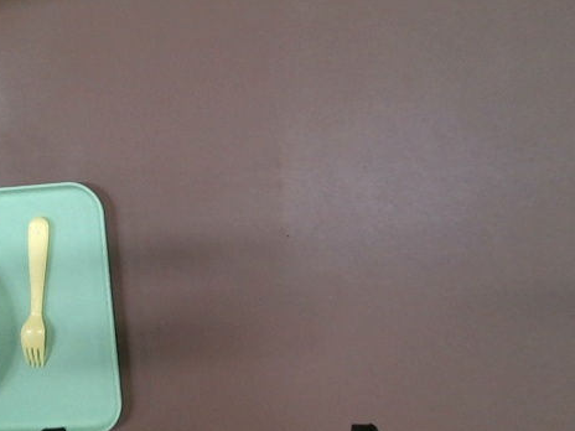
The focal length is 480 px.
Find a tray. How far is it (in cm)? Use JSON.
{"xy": [17, 399], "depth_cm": 51.1}
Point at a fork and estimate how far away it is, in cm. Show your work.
Position in the image: (34, 333)
Opposite edges: (32, 365), (36, 218)
Size in pixels = sqrt((36 - 32)**2 + (365 - 218)**2) = 147 px
Physical size ~ 15.6 cm
Distance from the camera = focal length * physical size / size in pixels = 480 * 15.6 / 147 = 50.9 cm
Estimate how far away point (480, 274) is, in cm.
47.2
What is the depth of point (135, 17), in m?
0.475
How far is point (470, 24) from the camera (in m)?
0.454
